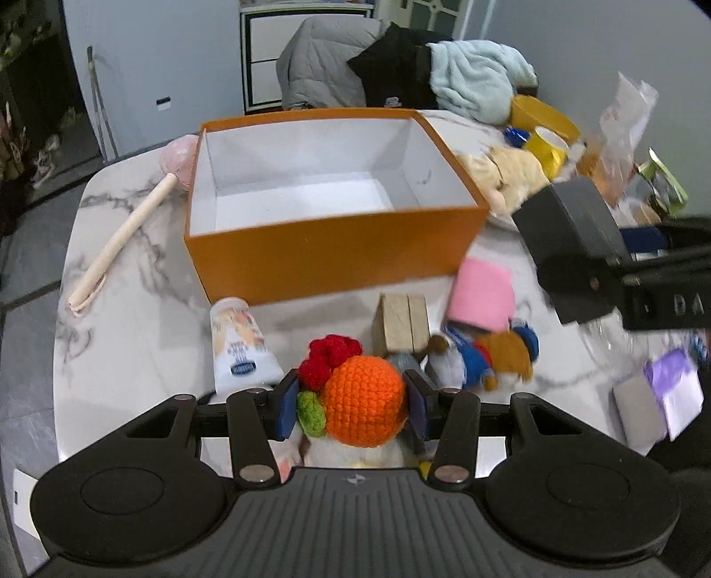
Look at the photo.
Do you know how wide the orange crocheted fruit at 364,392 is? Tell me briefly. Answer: 31 mm, roughly.
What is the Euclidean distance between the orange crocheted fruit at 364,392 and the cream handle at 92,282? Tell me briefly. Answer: Approximately 387 mm.
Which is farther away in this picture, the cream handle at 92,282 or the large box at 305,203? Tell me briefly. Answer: The large box.
